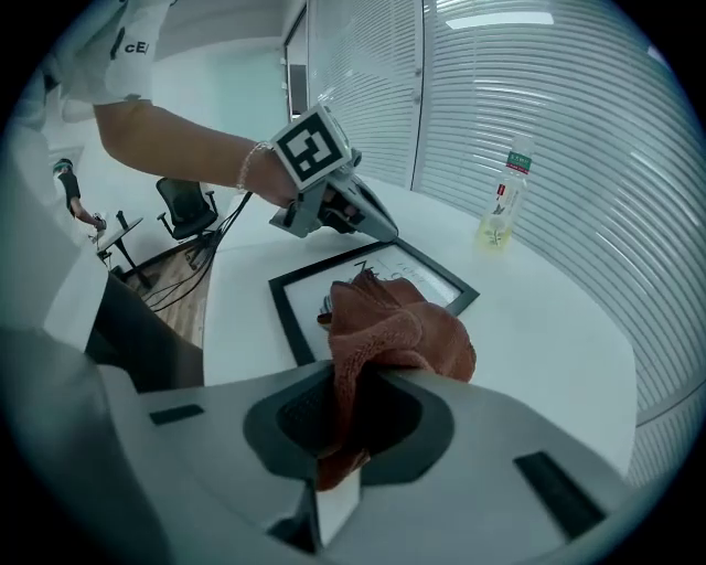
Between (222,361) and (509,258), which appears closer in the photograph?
(222,361)

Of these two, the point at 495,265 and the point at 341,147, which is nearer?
the point at 341,147

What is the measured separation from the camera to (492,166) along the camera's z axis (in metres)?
0.305

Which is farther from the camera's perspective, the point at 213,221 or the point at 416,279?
the point at 213,221

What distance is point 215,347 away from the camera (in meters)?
0.137

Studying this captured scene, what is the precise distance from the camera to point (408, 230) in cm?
31.5

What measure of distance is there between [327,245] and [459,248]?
23.5 centimetres

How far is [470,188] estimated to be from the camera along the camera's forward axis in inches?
15.27

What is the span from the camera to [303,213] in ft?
0.619

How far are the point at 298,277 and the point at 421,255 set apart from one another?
17.3cm

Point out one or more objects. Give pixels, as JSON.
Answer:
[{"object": "cloth", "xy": [396, 326]}]

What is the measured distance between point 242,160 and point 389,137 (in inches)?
24.94

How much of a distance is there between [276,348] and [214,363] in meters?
0.068

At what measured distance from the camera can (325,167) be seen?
0.147 meters

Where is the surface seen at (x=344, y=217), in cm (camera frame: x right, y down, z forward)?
(-1.2, -8.1, 20.8)

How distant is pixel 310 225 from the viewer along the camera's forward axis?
22.4 cm

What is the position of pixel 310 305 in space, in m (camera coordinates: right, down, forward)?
(-0.047, 0.027, 0.173)

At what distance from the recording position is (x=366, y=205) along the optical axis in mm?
198
